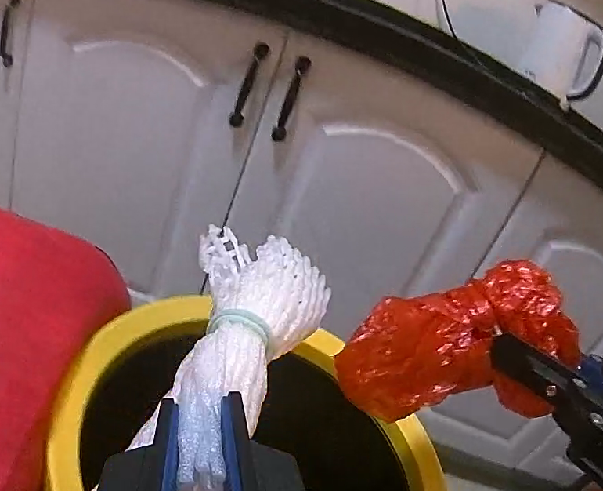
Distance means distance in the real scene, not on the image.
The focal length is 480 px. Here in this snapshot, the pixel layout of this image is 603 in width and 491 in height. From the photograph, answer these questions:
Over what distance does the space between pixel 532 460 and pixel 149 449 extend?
1107 millimetres

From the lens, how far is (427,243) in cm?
72.2

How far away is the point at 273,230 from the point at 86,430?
52.6 centimetres

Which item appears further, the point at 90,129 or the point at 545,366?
the point at 90,129

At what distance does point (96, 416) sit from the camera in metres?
0.257

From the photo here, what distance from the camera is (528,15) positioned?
3.302 ft

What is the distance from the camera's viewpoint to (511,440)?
35.91 inches

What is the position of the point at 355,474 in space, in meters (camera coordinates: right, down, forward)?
(0.052, 0.185, 0.365)

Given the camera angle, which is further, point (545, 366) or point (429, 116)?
point (429, 116)

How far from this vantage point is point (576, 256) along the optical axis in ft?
2.288

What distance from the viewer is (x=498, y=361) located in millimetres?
213

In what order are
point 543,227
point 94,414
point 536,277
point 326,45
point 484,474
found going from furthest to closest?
point 484,474, point 543,227, point 326,45, point 94,414, point 536,277

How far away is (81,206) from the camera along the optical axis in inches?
29.76

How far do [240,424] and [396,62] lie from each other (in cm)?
58.1

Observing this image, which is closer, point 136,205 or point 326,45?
point 326,45

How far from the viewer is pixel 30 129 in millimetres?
692

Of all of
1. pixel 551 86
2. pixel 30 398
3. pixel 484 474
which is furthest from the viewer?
pixel 484 474

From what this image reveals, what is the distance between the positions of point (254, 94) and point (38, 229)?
423 mm

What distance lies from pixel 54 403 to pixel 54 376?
0.015m

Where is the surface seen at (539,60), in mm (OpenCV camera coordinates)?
(531, -401, 901)

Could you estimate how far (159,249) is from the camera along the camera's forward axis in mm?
784

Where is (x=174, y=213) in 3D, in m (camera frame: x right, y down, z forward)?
(-0.200, -0.052, 0.747)

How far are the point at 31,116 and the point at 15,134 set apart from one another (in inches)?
2.09
